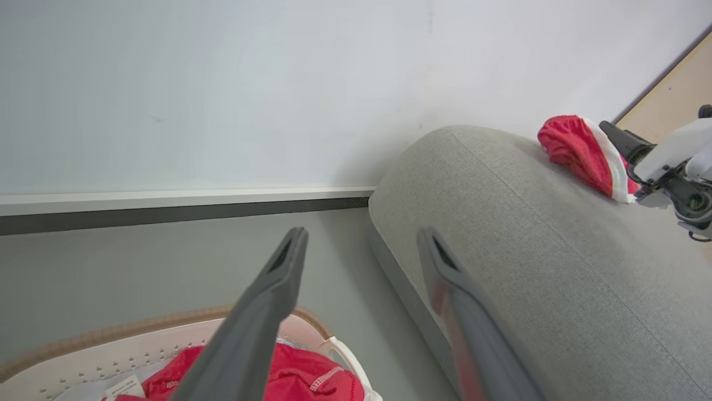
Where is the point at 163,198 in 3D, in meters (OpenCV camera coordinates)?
(-0.308, -0.022, 0.425)

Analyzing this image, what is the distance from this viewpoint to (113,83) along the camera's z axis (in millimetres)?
297

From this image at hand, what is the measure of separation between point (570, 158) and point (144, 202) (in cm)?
66.4

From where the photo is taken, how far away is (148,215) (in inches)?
17.40

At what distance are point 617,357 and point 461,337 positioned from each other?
13.76 inches

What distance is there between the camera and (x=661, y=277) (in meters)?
0.317

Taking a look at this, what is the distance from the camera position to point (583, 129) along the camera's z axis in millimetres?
392

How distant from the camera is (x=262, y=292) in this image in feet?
0.252

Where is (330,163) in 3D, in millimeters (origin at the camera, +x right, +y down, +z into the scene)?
(-56, -102, 570)

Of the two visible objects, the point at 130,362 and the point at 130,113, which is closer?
the point at 130,362

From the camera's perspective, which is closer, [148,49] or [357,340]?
[148,49]

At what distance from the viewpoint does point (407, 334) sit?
0.531 meters

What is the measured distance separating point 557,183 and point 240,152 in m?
0.496

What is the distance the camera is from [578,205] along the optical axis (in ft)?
1.218

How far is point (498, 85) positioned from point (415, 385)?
2.198 ft

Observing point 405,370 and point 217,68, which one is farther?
point 405,370

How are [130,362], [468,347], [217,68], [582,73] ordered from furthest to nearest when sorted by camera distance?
1. [582,73]
2. [217,68]
3. [130,362]
4. [468,347]

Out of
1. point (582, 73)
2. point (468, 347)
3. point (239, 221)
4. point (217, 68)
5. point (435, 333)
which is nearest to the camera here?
point (468, 347)

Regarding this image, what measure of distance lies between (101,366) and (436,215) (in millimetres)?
426

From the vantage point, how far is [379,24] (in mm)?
399

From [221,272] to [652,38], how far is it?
134.6 centimetres

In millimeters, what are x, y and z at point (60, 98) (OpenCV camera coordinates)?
(-328, -126, 281)

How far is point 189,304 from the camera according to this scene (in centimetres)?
39.7
